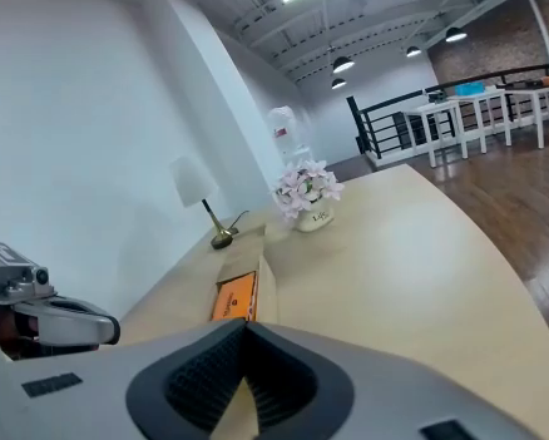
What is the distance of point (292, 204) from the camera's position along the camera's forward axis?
1.572 feet

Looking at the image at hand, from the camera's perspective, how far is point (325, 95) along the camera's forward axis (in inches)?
188.34

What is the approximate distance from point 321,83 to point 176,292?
19.813ft

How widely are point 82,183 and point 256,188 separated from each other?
3.239 ft

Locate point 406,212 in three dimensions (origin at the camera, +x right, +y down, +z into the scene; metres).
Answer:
(0.336, -0.020, 0.440)

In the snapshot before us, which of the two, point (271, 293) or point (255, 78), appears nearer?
point (271, 293)

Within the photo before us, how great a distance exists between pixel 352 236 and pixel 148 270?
2.494 ft

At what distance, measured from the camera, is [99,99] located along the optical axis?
556mm

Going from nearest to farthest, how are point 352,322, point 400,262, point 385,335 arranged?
point 385,335 < point 352,322 < point 400,262

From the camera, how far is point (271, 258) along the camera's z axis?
52.3cm

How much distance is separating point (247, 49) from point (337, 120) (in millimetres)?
3080

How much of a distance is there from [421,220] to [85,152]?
1.102 meters

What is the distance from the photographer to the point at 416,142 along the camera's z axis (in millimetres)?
2695

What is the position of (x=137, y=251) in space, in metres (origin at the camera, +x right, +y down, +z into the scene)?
(-0.549, 0.126, 0.639)

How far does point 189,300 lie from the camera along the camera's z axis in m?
0.488

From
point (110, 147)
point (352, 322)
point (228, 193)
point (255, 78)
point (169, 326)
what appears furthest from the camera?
point (255, 78)

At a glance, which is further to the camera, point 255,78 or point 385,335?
point 255,78

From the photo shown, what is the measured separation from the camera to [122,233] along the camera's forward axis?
59.8 cm

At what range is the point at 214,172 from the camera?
1.210 metres

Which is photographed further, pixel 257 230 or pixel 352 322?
pixel 257 230

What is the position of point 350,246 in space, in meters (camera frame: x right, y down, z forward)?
(0.178, 0.061, 0.432)

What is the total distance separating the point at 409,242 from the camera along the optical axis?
1.161 ft

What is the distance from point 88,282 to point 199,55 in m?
1.394
